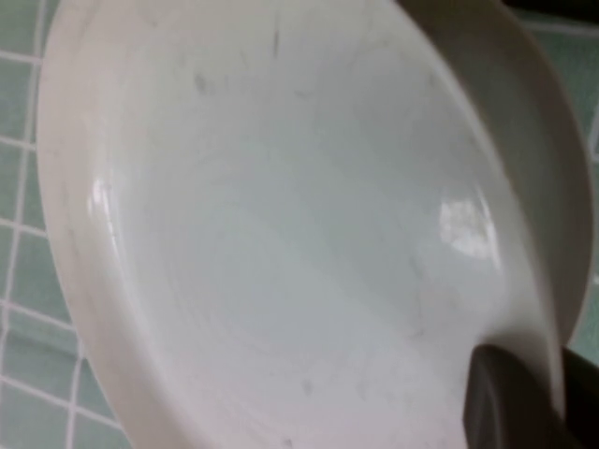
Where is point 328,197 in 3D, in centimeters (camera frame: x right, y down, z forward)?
(0.9, -0.8, 14.2)

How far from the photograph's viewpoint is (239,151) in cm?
15.4

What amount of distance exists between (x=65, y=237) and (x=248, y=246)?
8.7cm

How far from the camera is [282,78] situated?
0.138 meters

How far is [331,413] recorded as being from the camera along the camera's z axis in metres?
0.170

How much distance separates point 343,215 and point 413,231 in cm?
1.8

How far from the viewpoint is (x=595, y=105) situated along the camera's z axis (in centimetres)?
21.0

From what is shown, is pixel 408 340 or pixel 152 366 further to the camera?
pixel 152 366

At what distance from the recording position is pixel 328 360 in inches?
6.40

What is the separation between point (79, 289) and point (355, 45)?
0.152 m

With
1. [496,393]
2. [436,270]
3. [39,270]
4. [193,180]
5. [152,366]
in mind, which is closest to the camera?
[496,393]

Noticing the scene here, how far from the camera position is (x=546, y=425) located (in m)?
0.083

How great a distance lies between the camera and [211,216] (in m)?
0.171

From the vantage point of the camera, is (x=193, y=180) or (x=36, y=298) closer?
(x=193, y=180)

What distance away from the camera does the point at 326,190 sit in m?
0.141

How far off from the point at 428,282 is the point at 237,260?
6.1cm

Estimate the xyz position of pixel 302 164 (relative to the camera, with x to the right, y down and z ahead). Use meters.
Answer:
(0.003, -0.017, 0.143)

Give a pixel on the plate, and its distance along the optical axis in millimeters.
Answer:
(282, 235), 156 millimeters
